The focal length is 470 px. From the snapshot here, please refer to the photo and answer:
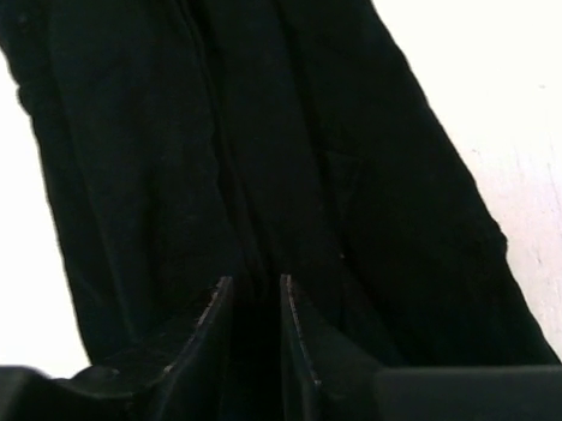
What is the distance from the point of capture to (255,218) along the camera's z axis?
175mm

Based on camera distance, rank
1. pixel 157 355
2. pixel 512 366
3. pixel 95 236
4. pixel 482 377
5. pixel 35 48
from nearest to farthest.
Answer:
pixel 482 377
pixel 157 355
pixel 512 366
pixel 95 236
pixel 35 48

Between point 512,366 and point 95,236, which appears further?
point 95,236

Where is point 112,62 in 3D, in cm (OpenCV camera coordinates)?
(-6.7, -5.8, 18.9)

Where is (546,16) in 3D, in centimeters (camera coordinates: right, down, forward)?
(11.2, -8.2, 20.3)

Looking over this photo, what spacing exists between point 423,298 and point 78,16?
0.582ft

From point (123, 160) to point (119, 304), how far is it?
5.4cm

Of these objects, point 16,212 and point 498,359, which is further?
point 16,212

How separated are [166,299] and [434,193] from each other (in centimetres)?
10.8

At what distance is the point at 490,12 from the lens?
207 millimetres

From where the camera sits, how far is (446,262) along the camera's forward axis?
17.5cm

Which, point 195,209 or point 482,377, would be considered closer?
point 482,377

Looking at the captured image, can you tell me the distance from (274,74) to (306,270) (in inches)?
3.05

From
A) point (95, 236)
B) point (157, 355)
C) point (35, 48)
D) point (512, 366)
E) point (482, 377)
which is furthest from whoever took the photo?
point (35, 48)

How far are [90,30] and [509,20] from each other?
17.5 centimetres

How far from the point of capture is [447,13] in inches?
8.27

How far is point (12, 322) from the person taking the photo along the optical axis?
213 millimetres

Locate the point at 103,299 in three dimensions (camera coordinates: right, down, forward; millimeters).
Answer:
(-71, 36, 185)

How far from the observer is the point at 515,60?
201 mm

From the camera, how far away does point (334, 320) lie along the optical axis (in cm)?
16.7

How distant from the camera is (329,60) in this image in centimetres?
20.3

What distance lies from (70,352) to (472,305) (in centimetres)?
17.1

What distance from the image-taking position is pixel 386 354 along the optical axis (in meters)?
0.17
